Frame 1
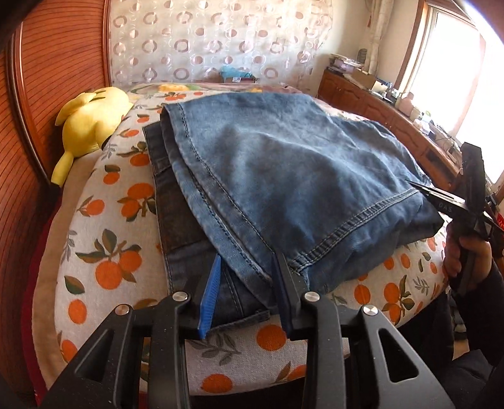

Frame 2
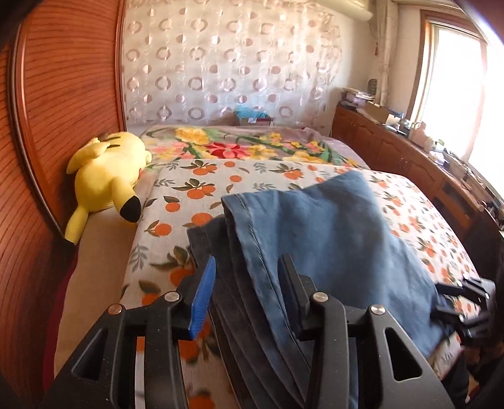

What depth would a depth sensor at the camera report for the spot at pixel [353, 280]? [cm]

12.0 centimetres.

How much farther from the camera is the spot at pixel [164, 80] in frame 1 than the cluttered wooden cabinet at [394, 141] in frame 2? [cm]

24.3 centimetres.

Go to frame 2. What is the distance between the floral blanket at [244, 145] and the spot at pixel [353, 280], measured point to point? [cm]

102.6 centimetres.

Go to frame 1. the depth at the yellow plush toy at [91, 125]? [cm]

39.3 centimetres.

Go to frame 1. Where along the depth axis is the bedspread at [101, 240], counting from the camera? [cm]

12.9 centimetres.

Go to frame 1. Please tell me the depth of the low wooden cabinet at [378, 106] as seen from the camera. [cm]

128.4 centimetres.

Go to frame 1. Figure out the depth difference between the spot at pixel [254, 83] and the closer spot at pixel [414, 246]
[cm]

145.1 centimetres.

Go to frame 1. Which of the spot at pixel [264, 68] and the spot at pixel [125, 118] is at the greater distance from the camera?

The spot at pixel [264, 68].

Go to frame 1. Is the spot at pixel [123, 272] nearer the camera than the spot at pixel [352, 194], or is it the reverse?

The spot at pixel [123, 272].

